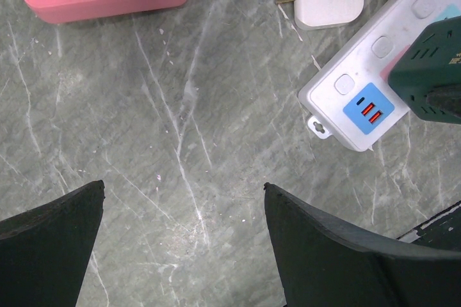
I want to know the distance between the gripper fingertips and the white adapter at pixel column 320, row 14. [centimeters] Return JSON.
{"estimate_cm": 20.4}
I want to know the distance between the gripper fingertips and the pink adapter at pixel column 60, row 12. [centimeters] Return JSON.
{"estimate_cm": 18.5}
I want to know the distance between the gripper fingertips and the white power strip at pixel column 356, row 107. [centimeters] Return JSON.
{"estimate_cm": 18.5}
